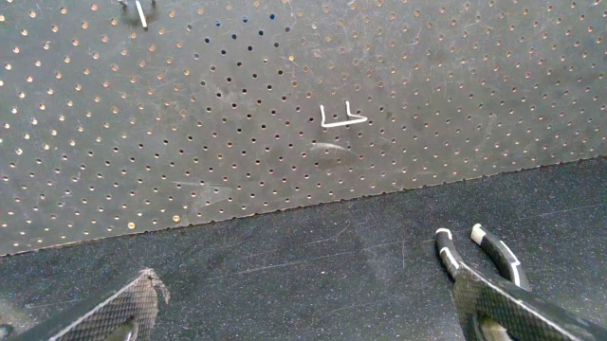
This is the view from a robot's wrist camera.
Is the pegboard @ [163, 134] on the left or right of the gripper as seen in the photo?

left

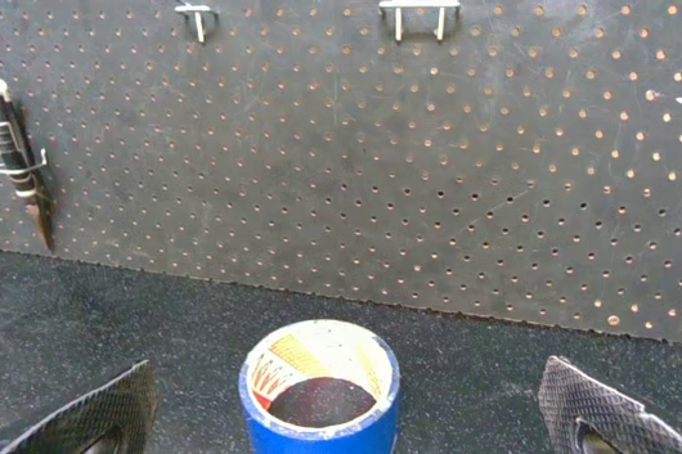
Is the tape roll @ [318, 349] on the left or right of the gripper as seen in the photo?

left

